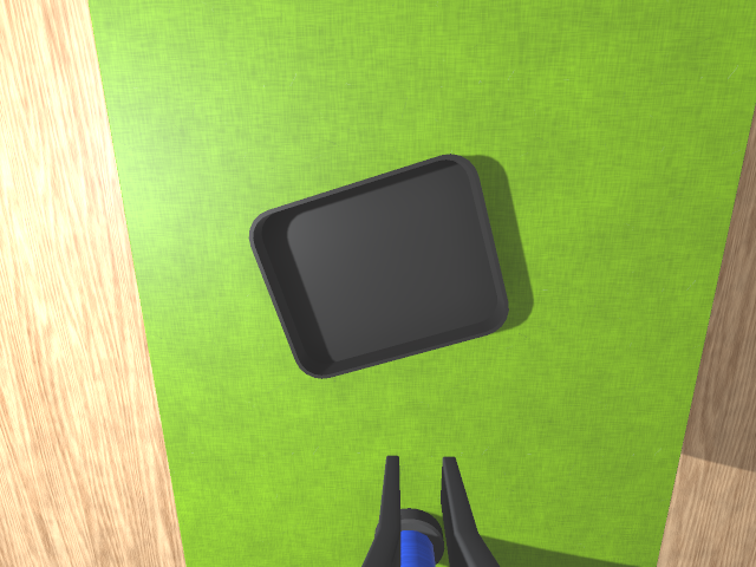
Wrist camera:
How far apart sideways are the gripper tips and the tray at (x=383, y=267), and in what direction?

1.9cm to the left

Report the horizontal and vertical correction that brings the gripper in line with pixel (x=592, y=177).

19.3cm to the right, 8.4cm up

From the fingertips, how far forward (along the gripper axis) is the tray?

about 30.7cm

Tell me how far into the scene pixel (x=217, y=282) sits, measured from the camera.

about 44.6cm

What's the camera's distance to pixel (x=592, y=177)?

about 40.9cm

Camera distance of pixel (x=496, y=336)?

about 45.6cm

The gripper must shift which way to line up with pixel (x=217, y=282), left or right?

left

